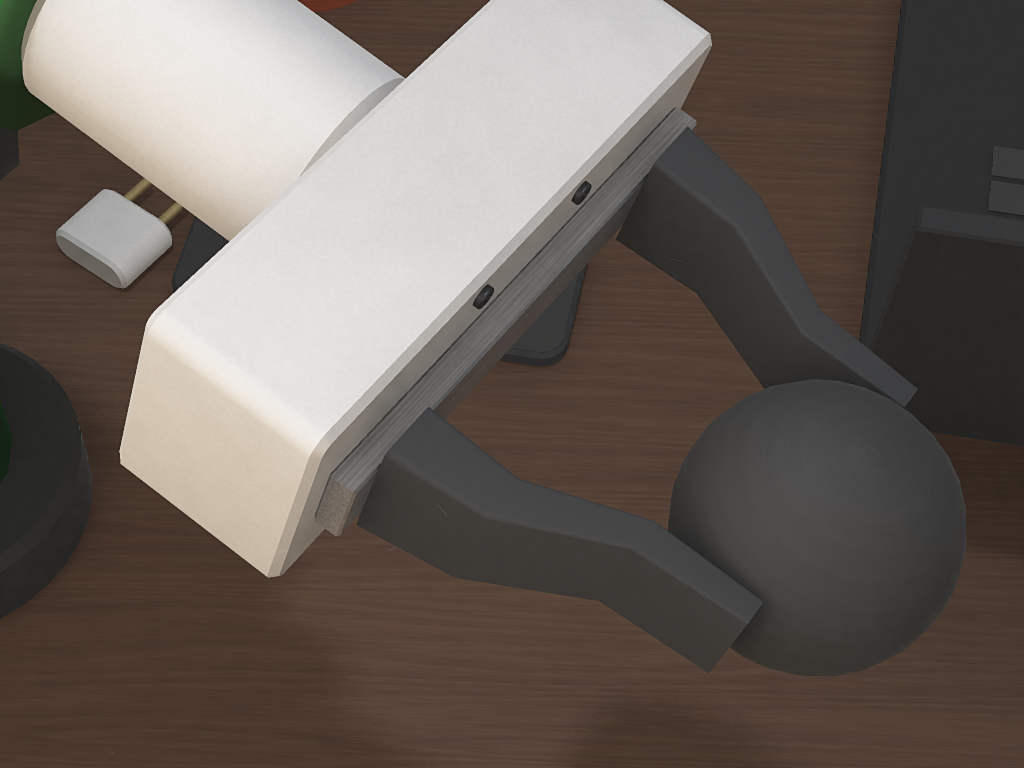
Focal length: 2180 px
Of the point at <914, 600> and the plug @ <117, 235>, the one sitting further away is the plug @ <117, 235>.
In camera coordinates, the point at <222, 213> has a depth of 0.423 meters.
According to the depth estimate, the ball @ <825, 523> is 0.391 meters from the camera.
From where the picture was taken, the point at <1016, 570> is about 0.800 meters away.
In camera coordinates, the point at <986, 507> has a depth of 0.815 meters.
